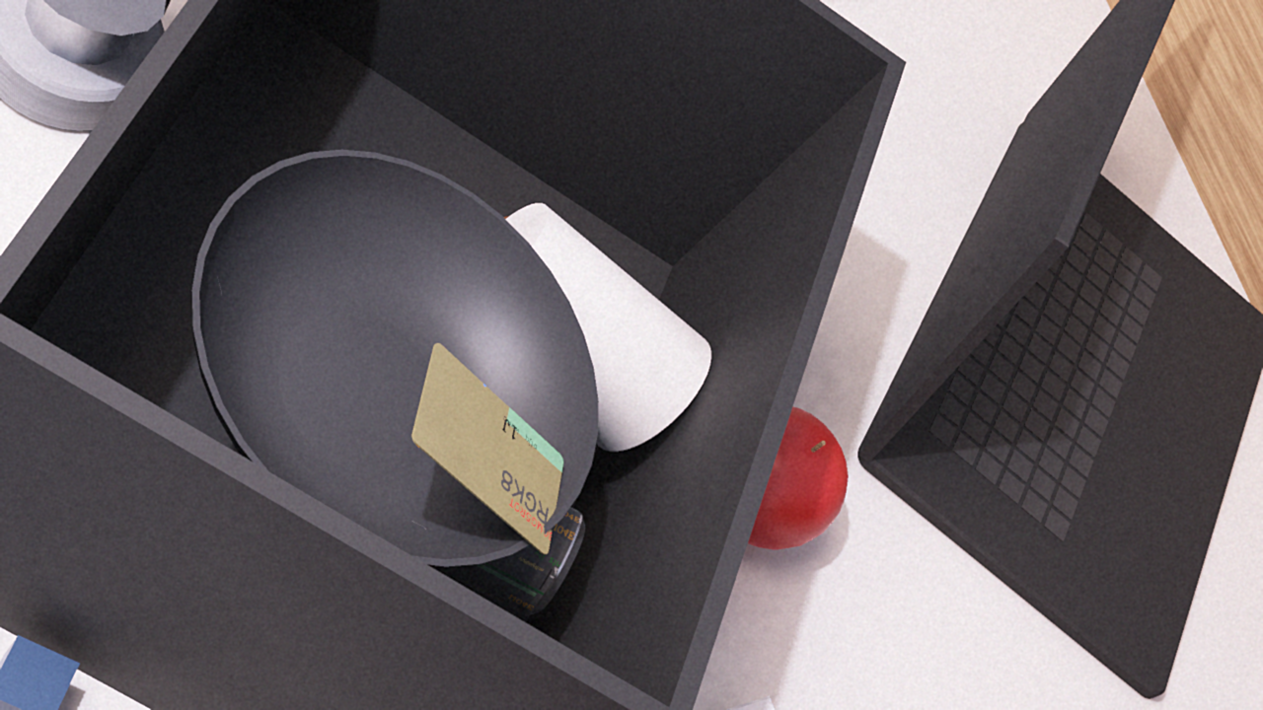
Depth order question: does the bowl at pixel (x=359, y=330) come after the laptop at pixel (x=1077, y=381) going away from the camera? No
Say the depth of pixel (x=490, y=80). Somewhere near 101 centimeters.
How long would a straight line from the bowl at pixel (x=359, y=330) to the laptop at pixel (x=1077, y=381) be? It comes to 57 centimeters.
